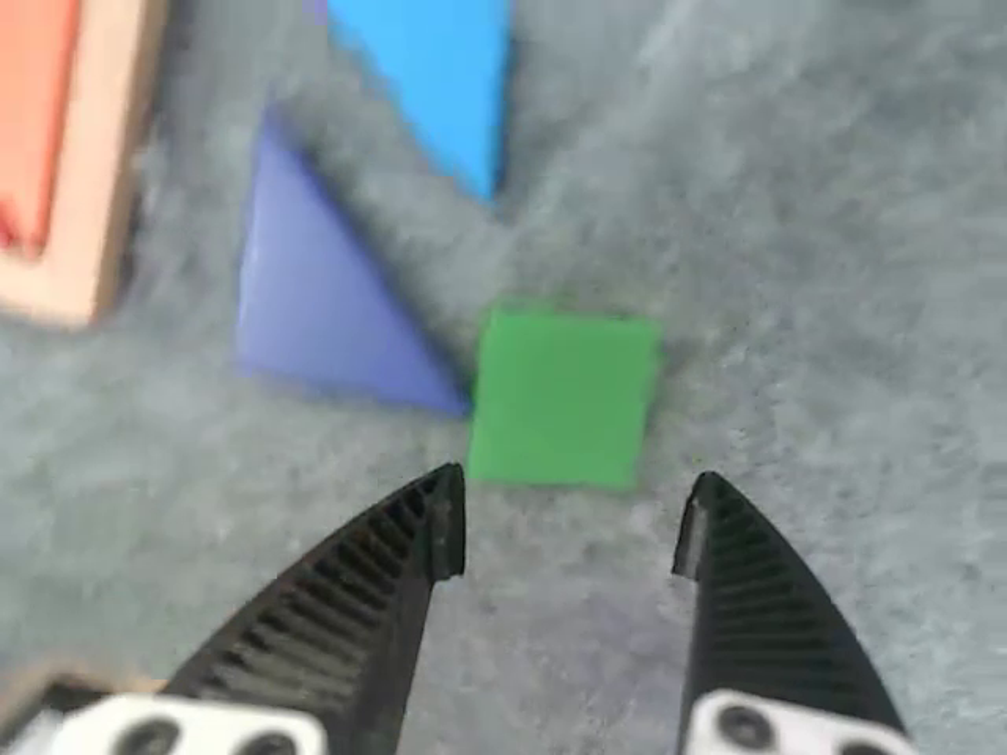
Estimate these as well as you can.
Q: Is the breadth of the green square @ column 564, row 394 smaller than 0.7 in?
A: no
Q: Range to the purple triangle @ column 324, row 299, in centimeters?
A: Somewhere near 13.5 cm.
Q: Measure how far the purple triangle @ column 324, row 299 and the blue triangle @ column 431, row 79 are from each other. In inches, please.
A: Roughly 1.7 in.
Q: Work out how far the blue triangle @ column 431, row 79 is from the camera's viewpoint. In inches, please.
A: The camera is 5.0 in from the blue triangle @ column 431, row 79.
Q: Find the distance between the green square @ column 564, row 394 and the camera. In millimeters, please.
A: Looks like 141 mm.
